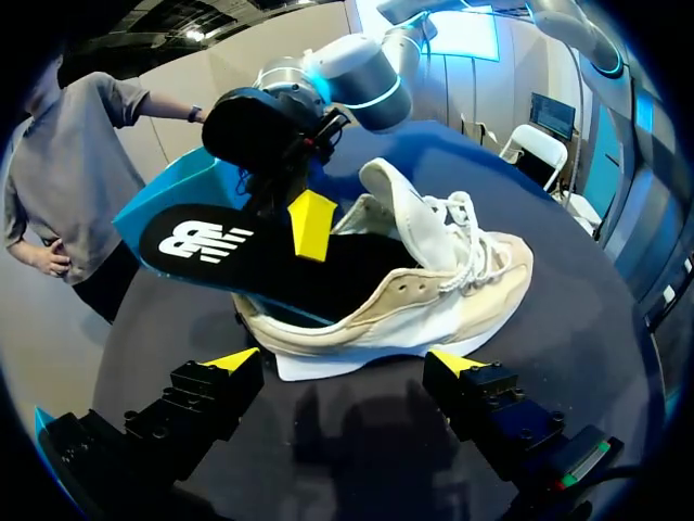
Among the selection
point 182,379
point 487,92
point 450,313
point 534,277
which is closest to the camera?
point 182,379

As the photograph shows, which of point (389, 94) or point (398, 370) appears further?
point (389, 94)

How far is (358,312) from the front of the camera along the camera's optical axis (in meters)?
0.14

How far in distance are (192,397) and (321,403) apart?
14.7 centimetres

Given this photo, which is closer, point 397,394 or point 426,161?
point 397,394

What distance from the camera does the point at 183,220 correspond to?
0.10 meters

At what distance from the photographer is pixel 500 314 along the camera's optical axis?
16.4 centimetres

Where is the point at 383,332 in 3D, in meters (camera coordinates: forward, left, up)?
(0.148, -0.026, -0.045)

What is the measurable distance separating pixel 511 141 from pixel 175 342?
5.505ft

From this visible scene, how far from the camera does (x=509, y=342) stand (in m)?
0.18

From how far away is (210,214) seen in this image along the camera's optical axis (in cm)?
11.4

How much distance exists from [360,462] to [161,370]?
0.27 m

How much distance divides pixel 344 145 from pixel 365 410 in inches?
26.80

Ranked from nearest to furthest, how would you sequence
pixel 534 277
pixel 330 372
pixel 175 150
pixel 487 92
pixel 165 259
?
pixel 165 259
pixel 330 372
pixel 534 277
pixel 487 92
pixel 175 150

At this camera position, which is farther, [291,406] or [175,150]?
[175,150]

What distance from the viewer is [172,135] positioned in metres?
1.52

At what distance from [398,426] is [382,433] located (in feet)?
0.05

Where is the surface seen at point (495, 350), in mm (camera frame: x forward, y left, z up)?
(179, -147, -83)

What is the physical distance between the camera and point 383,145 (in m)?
0.59

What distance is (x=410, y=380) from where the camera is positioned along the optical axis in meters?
0.18

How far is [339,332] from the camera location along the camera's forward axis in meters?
0.14

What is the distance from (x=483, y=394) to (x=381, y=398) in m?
0.14

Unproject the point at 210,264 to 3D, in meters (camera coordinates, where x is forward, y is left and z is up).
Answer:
(0.105, 0.070, 0.001)
